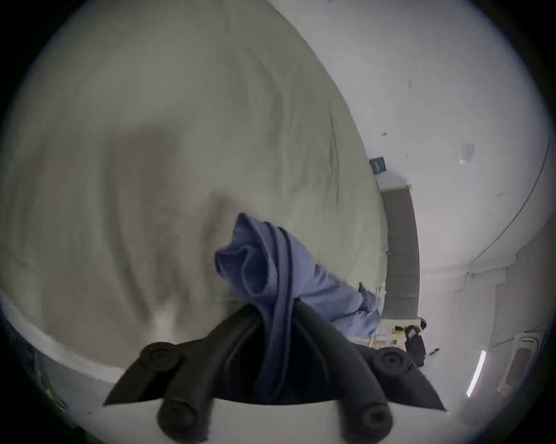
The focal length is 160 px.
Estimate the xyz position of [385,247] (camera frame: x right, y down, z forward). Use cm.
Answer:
(81.4, 18.7, 107.1)

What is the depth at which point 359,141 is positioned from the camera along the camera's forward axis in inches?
34.17

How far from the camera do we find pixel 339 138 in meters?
0.45

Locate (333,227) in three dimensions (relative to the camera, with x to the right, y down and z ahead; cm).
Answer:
(11.8, 1.1, 33.7)

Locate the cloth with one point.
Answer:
[256, 269]

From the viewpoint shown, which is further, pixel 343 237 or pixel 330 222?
pixel 343 237

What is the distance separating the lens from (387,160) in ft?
3.88

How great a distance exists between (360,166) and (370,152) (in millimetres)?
724

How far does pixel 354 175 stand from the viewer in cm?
53.2

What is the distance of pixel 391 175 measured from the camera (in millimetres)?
1320

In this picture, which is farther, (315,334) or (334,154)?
(334,154)

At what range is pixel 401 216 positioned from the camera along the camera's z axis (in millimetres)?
1097

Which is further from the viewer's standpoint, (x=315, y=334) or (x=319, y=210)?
(x=319, y=210)

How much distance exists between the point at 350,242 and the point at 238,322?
420mm

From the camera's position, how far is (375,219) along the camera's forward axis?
2.753ft

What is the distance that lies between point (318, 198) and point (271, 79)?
229mm

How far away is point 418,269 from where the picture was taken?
892 millimetres

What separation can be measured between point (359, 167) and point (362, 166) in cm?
13.4
